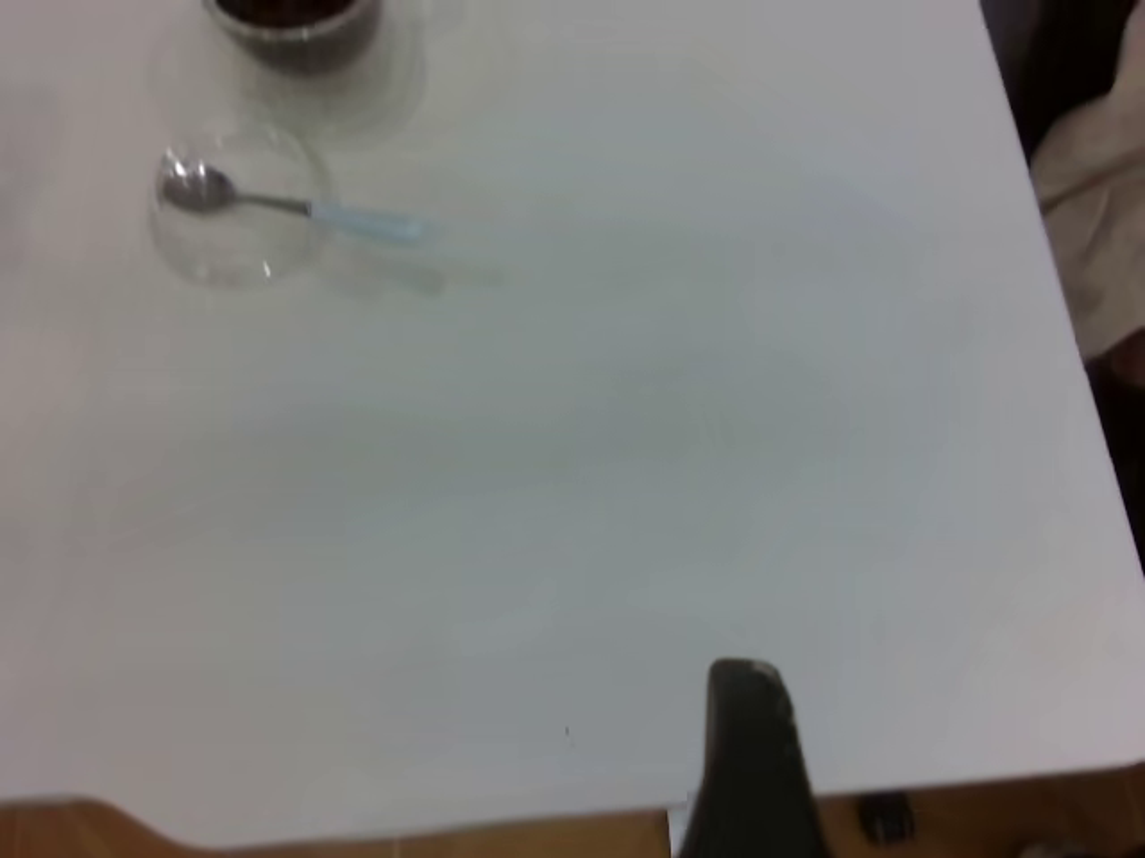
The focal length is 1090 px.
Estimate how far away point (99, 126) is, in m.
0.55
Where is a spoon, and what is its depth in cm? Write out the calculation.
Pixel: (192, 186)
Endpoints: (157, 177), (410, 244)
Span in the image = sqrt((410 - 157)^2 + (244 - 177)^2) = 262 px
Actual span ≈ 13.0 cm
Depth = focal length * actual span / span in the image = 1090 * 13.0 / 262 = 54.1 cm
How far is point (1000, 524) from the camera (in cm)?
47.4
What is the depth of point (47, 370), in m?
0.50
